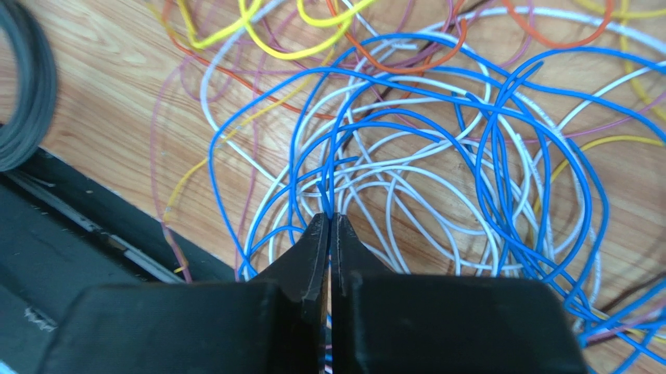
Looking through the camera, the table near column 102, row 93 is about 20.1 cm away.
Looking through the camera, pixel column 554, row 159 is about 13.8 cm away.
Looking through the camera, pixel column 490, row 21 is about 14.0 cm away.
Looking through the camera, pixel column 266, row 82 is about 17.0 cm away.
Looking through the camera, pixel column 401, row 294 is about 3.3 cm away.
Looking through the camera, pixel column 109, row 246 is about 21.7 cm away.
